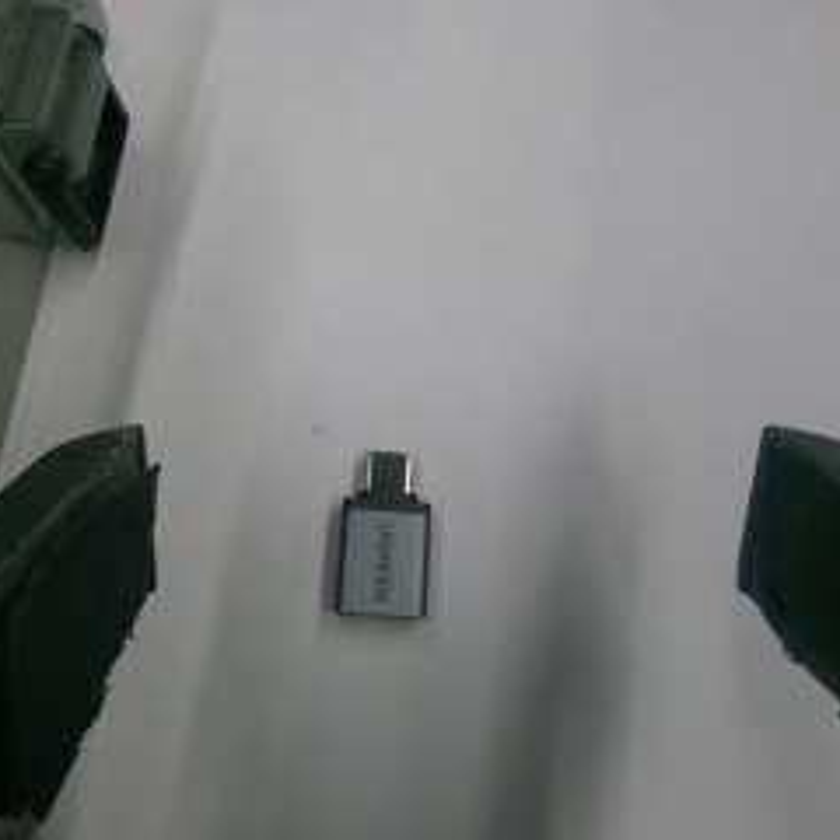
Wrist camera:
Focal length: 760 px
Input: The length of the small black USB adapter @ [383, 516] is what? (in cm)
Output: 2.6
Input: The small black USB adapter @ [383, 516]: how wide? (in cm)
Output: 1.4
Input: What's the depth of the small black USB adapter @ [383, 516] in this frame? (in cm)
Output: 12.2
